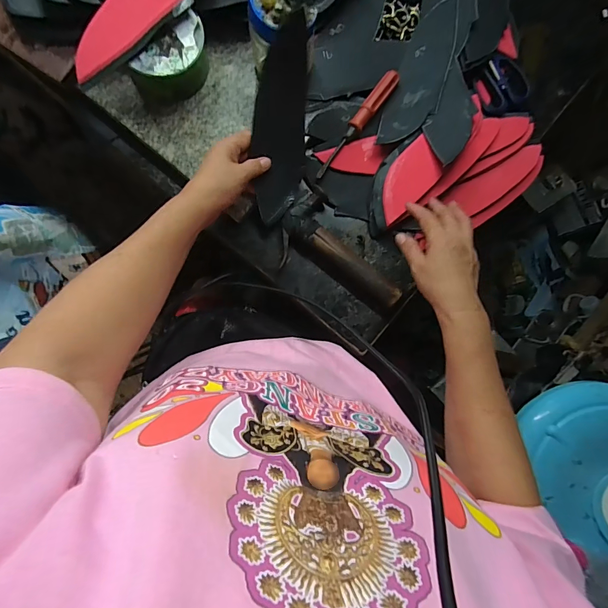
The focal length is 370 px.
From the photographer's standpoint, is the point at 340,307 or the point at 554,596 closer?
the point at 554,596

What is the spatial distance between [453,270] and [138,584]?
369 millimetres

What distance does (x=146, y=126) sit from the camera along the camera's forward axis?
18.76 inches

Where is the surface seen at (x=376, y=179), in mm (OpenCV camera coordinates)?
(97, -166, 491)

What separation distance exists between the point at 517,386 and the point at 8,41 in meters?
0.870

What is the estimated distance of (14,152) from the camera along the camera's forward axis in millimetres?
1077

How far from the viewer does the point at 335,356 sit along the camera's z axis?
17.24 inches

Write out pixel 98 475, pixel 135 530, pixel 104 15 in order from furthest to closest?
pixel 104 15 → pixel 98 475 → pixel 135 530

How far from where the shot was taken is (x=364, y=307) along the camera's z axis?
0.498 meters

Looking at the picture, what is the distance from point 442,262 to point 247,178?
239 mm

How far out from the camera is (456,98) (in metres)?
0.489

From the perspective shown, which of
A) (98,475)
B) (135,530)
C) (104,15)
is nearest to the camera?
(135,530)

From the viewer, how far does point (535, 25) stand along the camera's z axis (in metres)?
0.556

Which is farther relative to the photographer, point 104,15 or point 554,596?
point 104,15

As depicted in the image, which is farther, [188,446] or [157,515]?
[188,446]

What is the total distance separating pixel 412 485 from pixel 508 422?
171 mm

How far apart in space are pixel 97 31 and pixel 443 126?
0.426 m

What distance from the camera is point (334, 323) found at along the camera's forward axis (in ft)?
1.647

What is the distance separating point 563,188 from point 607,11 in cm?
61.9

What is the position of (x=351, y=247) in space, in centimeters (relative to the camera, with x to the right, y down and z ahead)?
(6.5, -7.8, 50.4)

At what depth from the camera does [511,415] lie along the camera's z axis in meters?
0.355

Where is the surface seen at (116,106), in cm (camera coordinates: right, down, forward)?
(-24.1, -25.3, 47.4)

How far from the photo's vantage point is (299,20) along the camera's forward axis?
0.384m
